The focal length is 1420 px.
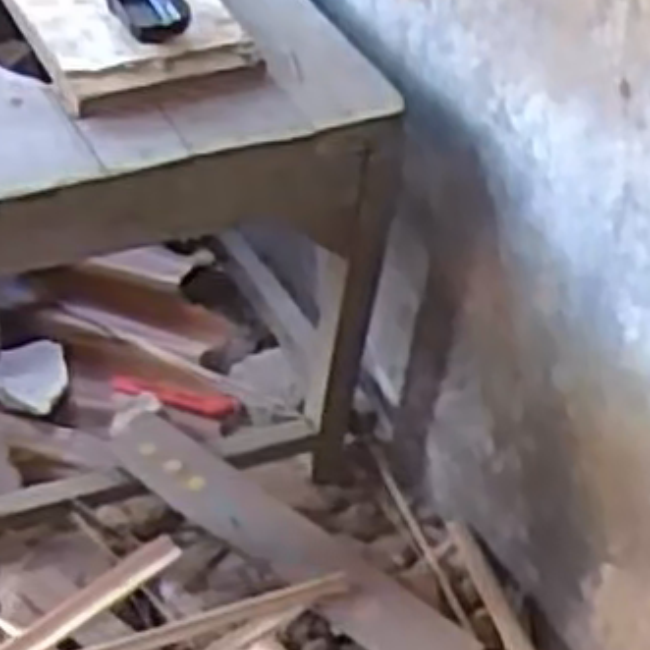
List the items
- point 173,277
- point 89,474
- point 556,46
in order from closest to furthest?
1. point 556,46
2. point 89,474
3. point 173,277

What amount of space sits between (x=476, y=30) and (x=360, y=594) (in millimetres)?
474

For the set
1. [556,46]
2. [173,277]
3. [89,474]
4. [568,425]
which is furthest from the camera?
[173,277]

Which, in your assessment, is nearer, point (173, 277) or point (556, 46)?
point (556, 46)

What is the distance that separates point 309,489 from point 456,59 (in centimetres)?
49.5

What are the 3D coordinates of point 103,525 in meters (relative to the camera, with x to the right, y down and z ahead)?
(-0.208, 0.188, 1.319)

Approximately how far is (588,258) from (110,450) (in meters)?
0.487

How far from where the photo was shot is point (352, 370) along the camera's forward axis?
1.375 metres

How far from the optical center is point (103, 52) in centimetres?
109.5

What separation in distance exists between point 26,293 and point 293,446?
0.361m

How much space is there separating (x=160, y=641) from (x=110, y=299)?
45.9 cm

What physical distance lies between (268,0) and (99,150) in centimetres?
25.0

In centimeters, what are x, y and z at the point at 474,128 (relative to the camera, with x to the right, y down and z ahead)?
(11.6, -15.3, 113.5)

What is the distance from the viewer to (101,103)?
3.555ft

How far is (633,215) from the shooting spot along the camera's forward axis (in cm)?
100.3

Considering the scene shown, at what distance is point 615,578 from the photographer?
1.153m

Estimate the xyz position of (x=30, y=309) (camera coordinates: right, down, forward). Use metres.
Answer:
(-0.321, -0.017, 1.536)

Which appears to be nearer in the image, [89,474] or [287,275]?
[89,474]

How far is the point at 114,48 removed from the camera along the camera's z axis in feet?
3.607

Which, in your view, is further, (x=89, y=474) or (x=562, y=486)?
(x=89, y=474)

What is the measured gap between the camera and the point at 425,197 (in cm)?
123.1

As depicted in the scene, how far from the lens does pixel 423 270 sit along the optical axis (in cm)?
127.2

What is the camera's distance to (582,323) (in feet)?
3.524
